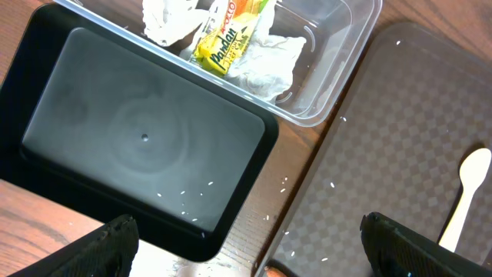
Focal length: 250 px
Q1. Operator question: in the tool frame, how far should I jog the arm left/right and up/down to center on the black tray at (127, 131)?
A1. 5.6 inches to the left, 2.0 inches down

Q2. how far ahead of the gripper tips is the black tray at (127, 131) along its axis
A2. 7.8 inches

